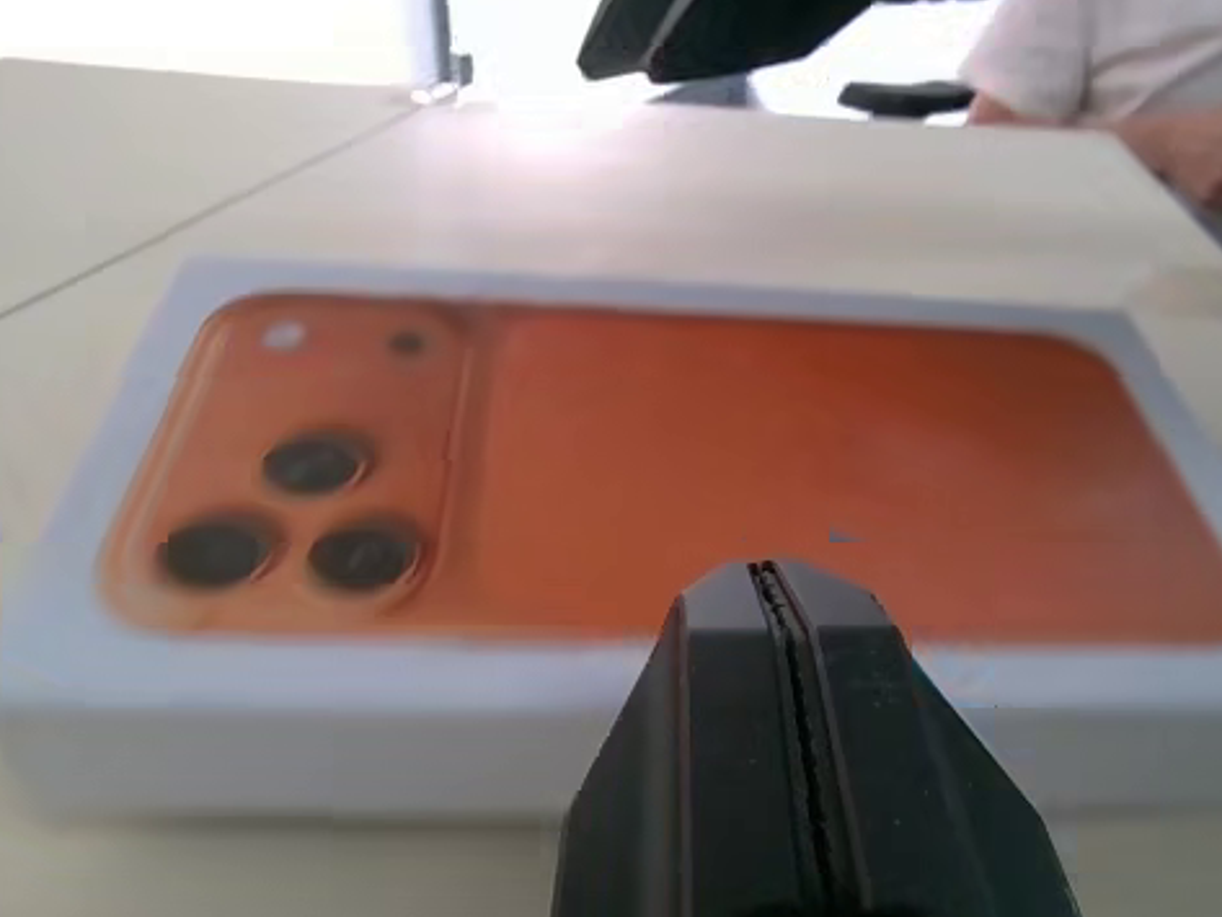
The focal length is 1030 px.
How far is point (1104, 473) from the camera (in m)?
0.19
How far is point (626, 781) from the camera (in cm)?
6.8
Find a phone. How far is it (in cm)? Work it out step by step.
Location: (373, 468)
Edge pixels: (142, 460), (1181, 483)
Apparent span = √((1181 − 142)² + (483 − 460)²) = 1039 px
Actual span ≈ 18.1 cm
Distance from the camera = focal length × actual span ÷ apparent span = 1030 × 18.1 ÷ 1039 = 17.9 cm
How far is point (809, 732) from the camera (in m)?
0.07
